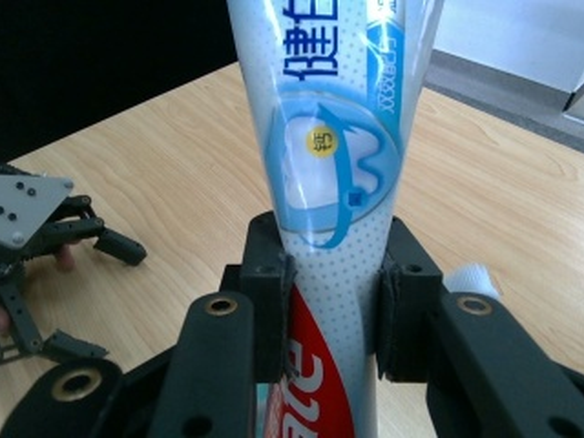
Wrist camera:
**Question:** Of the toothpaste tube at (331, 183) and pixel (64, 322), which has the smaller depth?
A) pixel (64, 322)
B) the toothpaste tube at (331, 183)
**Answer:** B)

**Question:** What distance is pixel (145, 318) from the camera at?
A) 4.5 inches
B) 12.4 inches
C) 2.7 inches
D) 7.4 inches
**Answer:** B)

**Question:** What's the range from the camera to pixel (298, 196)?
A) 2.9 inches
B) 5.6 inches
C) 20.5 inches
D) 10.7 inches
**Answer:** A)

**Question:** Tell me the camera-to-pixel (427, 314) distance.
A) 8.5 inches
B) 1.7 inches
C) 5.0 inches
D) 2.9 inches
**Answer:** D)

